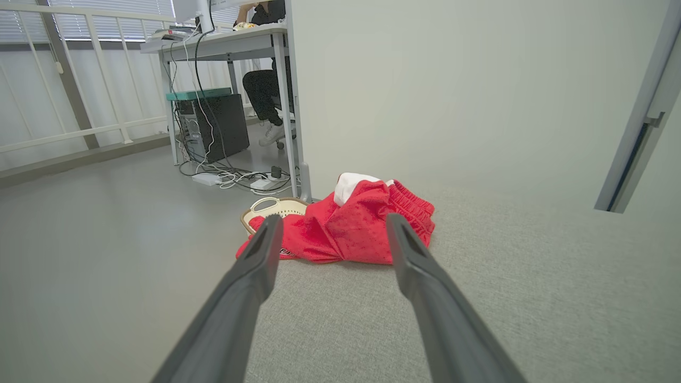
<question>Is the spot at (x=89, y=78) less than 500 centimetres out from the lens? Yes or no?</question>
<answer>yes</answer>
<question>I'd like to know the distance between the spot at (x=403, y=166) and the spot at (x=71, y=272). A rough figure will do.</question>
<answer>139 centimetres</answer>
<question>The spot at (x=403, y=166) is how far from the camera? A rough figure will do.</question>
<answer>93 centimetres</answer>
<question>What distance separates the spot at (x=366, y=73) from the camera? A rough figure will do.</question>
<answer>86 centimetres</answer>
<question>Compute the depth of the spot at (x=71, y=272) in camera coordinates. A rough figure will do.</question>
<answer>102 centimetres</answer>
